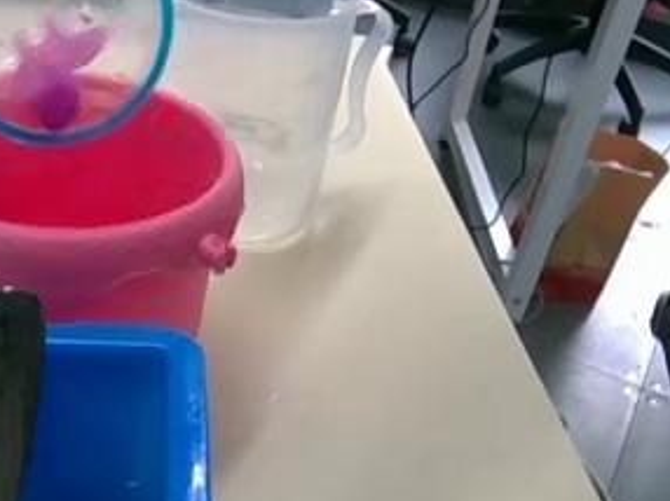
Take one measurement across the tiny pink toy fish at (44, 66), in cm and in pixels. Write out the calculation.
Physical size ≈ 1.7 cm
Edge pixels: (19, 57), (76, 79)
Apparent size = √((76 - 19)² + (79 - 57)²) = 61 px
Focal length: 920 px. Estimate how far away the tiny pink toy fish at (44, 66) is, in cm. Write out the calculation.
Depth = focal length × physical size / apparent size = 920 × 1.7 / 61 = 25.6 cm
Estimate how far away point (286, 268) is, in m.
0.424
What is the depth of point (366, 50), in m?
0.422
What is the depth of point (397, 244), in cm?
45.2
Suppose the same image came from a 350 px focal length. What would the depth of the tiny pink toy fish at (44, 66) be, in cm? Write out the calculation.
Depth = focal length × physical size / apparent size = 350 × 1.7 / 61 = 9.8 cm
